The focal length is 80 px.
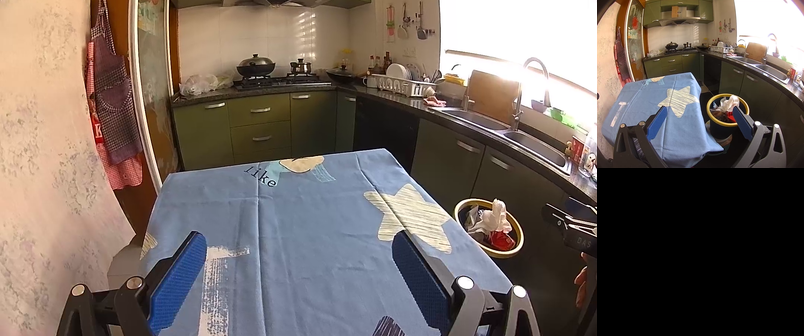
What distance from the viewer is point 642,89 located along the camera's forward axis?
1.482 ft

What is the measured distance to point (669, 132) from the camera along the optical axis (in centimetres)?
22.0

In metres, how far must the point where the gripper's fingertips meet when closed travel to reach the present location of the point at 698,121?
0.169

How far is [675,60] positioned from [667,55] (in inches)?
8.37

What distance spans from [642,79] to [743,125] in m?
1.703

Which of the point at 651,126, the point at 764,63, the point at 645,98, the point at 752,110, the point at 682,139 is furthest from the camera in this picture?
the point at 764,63

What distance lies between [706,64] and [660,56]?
3.127ft

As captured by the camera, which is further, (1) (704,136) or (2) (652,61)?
(2) (652,61)

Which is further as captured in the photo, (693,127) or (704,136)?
(693,127)

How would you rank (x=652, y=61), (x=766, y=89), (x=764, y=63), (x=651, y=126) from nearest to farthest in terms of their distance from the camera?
(x=651, y=126), (x=766, y=89), (x=764, y=63), (x=652, y=61)

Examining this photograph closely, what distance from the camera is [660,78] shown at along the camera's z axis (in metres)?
0.555

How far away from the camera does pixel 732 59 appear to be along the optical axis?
835 mm

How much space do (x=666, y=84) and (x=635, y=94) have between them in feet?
0.786

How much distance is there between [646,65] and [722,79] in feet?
5.046

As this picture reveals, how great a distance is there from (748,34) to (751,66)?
2.839 feet

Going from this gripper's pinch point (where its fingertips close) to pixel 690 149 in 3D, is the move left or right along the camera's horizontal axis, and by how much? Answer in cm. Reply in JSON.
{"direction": "left", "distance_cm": 2.9}

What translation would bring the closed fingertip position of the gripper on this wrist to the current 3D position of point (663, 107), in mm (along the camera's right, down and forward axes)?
(-51, -5, -30)

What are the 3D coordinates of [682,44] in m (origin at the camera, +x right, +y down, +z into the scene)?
(-0.465, -1.092, 1.906)

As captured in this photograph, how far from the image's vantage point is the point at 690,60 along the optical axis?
1696 millimetres

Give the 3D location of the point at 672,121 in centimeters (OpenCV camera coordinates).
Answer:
(-10.4, 13.9, 26.4)

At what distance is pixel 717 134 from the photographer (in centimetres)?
40.6

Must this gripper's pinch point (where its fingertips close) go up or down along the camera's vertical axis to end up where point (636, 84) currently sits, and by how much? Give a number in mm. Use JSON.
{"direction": "up", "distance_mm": 34}

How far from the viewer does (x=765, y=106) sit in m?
0.450

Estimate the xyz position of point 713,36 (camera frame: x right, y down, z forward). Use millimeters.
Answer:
(351, -1239, 1741)

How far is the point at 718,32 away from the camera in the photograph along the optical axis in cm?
162.4

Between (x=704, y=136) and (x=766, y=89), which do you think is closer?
(x=704, y=136)

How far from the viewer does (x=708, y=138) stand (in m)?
0.228
